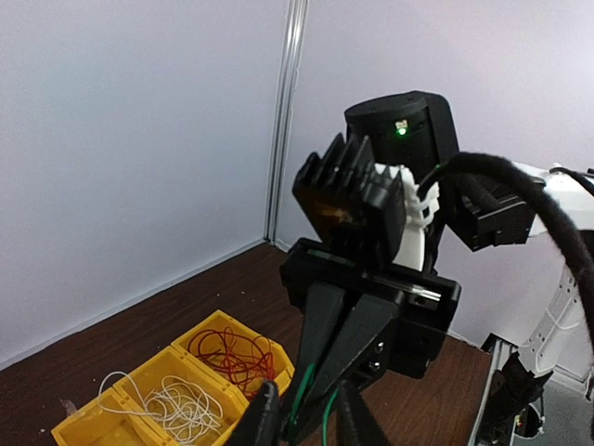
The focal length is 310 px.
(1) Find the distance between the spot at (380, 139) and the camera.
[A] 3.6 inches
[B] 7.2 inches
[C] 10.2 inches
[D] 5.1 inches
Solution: B
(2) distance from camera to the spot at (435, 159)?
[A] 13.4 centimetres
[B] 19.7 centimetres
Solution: B
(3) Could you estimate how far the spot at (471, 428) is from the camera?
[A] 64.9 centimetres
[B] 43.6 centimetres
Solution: B
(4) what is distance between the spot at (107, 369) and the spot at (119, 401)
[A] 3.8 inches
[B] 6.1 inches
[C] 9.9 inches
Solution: B
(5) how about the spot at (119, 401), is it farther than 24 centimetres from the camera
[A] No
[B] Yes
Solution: B
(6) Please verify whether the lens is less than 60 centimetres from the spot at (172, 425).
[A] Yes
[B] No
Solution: A
